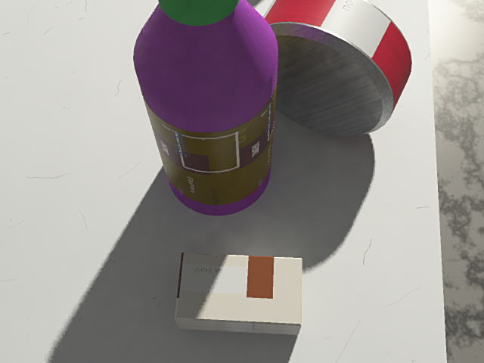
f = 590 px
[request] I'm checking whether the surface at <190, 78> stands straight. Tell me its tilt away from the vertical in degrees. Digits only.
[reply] 29
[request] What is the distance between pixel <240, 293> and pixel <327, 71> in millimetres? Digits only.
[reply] 116
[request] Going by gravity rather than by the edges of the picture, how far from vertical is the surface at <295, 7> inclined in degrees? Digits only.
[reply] 61
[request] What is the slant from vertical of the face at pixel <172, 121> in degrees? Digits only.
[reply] 0
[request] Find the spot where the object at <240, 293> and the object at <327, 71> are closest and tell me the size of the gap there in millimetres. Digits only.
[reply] 80
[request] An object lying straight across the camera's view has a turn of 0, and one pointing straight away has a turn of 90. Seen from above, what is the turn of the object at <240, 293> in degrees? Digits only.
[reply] 3
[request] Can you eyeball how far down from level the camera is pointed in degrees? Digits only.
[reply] 64
